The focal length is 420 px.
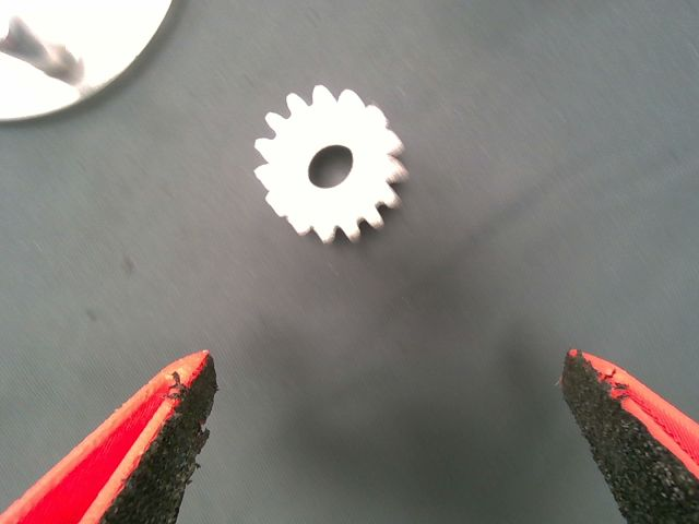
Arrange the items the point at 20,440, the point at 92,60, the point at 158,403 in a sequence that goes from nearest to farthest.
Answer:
the point at 158,403 → the point at 92,60 → the point at 20,440

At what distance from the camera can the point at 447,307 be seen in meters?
0.15

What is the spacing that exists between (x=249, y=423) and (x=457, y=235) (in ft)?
0.34

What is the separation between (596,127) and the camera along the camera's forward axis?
0.14m

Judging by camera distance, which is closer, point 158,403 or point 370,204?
point 158,403

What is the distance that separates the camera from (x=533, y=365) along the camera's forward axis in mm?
154

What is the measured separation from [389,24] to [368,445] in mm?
149

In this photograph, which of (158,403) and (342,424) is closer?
(158,403)

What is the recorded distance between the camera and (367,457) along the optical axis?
15.9cm

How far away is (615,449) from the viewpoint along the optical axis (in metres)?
0.08

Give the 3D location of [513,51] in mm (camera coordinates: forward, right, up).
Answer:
(139, 54, 73)

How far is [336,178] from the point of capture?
0.474 feet

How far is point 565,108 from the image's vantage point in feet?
0.47

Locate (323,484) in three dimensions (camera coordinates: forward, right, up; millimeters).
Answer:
(161, -11, -82)

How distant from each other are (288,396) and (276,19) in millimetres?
131

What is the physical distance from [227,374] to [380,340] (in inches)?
2.27

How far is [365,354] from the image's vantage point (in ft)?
0.50

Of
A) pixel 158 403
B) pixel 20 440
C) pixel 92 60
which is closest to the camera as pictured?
pixel 158 403

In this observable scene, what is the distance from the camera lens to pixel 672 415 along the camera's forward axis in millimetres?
73

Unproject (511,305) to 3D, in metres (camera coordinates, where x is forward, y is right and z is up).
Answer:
(0.151, 0.057, -0.013)

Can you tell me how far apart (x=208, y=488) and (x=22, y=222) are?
0.12 m

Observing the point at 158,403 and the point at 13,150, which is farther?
the point at 13,150

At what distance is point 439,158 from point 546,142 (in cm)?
3.7
